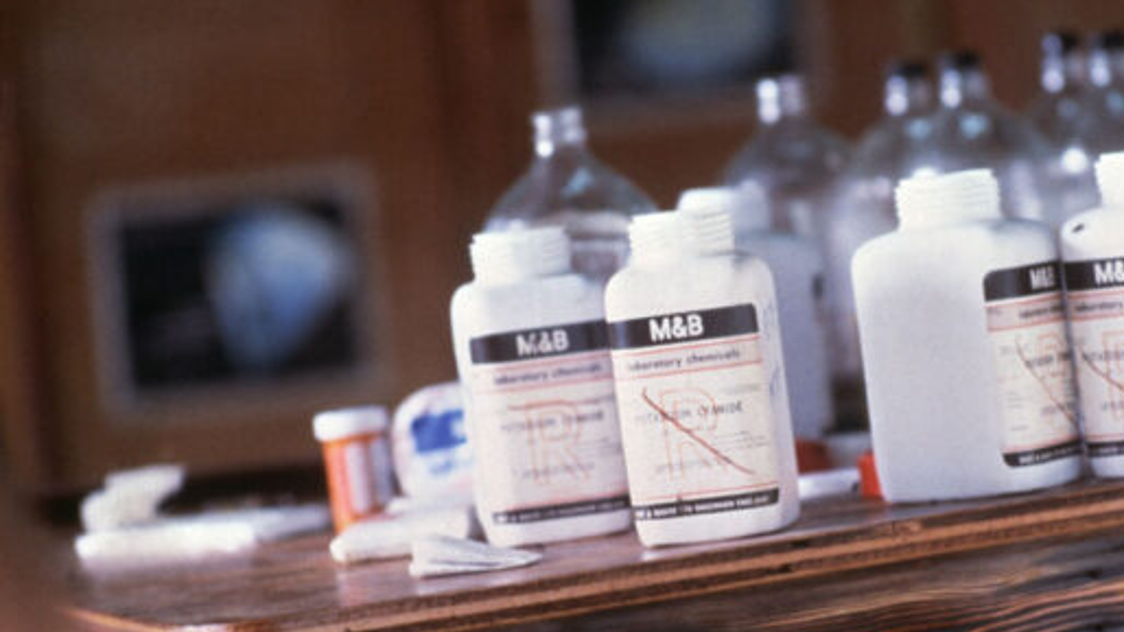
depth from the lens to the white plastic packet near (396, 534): 130.7 cm.
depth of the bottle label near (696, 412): 115.8 cm.
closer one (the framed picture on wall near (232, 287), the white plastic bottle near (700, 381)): The white plastic bottle.
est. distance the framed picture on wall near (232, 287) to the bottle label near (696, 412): 192.6 cm.
